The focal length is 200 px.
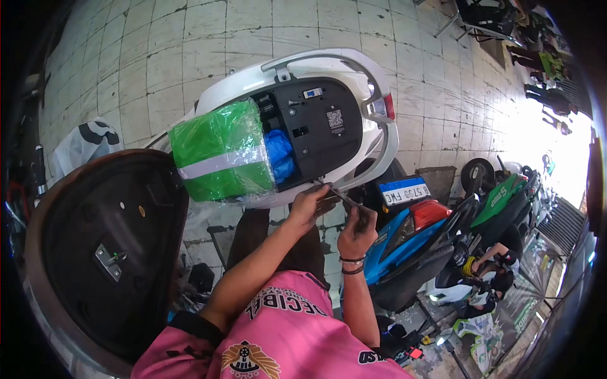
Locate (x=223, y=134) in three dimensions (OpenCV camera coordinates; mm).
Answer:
(-197, -128, 430)

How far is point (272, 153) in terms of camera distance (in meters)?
0.491

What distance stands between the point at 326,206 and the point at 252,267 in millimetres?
230

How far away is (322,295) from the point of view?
458 millimetres

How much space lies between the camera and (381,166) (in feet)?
1.612

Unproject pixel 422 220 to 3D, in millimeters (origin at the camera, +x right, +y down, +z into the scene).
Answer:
(441, 123, 624)

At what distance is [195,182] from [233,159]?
0.462 feet

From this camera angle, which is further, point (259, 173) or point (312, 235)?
point (312, 235)

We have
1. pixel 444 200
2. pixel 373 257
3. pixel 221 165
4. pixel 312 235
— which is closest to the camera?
pixel 221 165

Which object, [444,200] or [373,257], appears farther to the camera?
[444,200]

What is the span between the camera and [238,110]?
0.410 meters

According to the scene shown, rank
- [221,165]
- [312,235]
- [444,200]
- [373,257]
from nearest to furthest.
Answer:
1. [221,165]
2. [312,235]
3. [373,257]
4. [444,200]

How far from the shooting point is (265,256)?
0.380 m

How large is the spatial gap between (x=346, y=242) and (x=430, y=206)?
46.8cm

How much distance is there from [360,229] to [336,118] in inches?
10.93

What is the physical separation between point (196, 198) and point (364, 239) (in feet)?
1.576

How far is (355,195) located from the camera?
110.8cm

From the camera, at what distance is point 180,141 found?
1.354 feet

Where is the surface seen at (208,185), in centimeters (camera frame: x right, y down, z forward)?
(-26.5, -0.5, 48.9)

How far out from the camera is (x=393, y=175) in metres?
0.887

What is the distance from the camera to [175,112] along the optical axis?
1.008 meters

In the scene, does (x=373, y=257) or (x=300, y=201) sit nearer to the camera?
(x=300, y=201)

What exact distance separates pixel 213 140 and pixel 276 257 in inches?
12.48
